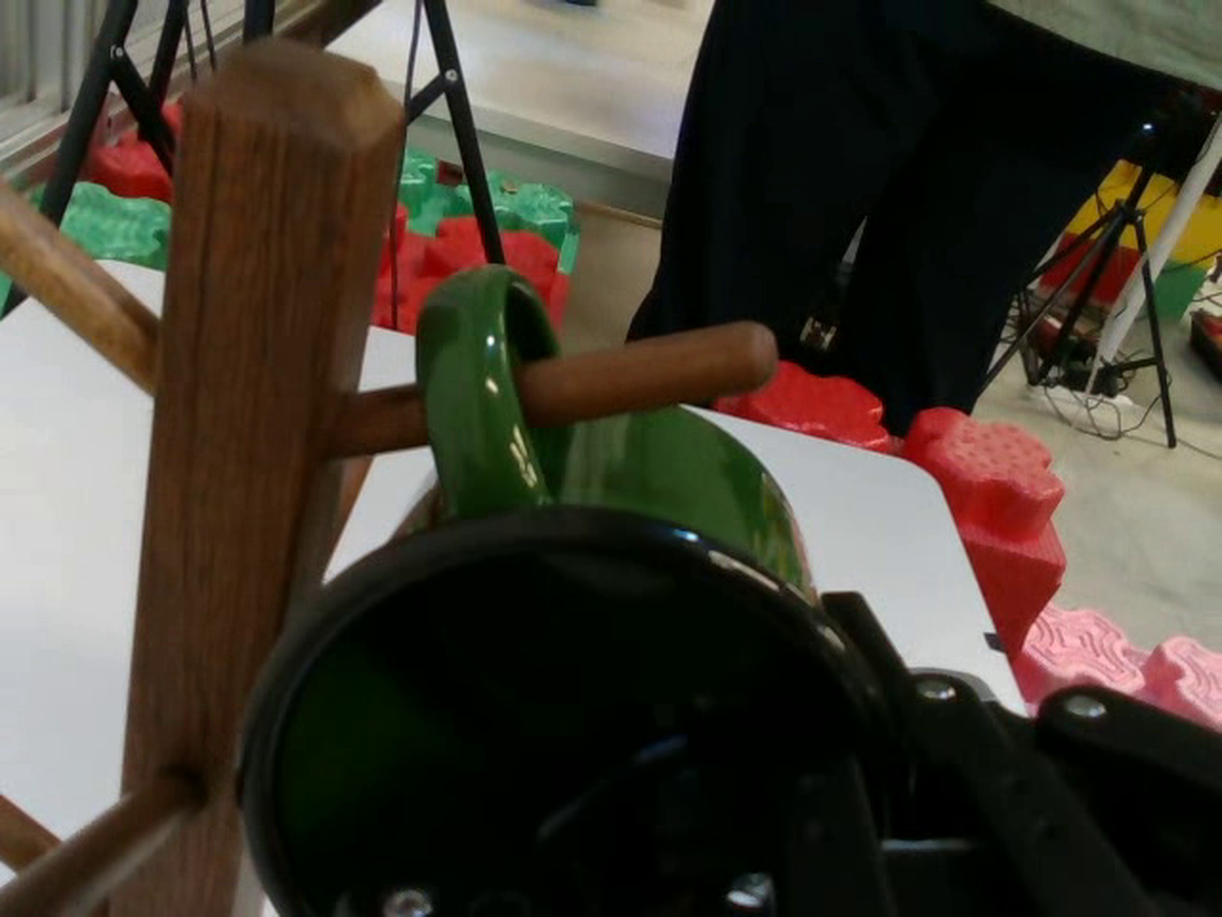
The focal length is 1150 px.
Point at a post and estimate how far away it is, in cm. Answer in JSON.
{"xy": [291, 138], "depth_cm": 13.5}
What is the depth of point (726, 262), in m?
0.983
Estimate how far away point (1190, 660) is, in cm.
109.7
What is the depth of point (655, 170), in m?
1.272
